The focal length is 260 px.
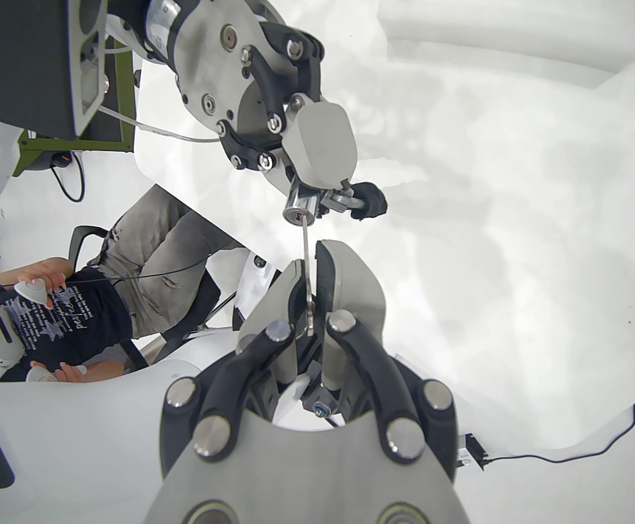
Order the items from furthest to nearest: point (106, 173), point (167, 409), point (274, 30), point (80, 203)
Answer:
point (80, 203), point (106, 173), point (274, 30), point (167, 409)

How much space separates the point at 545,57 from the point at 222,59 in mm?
331

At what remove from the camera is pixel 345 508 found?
47 millimetres

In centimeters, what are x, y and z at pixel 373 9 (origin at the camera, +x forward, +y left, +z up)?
(30.3, -7.0, 32.1)

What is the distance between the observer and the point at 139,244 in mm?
813

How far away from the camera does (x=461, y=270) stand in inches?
13.44

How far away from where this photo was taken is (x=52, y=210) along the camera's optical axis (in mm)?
2209

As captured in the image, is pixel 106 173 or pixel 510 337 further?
pixel 106 173

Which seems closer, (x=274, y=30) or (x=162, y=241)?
(x=274, y=30)

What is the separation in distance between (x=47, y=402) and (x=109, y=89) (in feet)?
3.485

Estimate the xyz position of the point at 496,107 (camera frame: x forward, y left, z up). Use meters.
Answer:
(0.277, -0.205, 0.178)

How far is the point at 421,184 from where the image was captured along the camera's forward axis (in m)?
0.337

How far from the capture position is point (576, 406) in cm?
31.0

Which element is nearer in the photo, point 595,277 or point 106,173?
point 595,277

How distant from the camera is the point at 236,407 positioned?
6.3 cm

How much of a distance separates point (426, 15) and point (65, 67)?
1.058 ft

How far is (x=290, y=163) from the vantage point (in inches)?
6.43

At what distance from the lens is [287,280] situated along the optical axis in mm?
113

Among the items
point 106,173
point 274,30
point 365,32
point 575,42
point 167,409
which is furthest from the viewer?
point 106,173

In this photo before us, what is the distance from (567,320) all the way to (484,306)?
95mm

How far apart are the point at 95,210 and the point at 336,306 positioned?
8.089ft

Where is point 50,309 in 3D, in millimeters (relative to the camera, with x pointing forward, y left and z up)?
(645, 716, -128)

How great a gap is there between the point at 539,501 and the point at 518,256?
1.482 metres
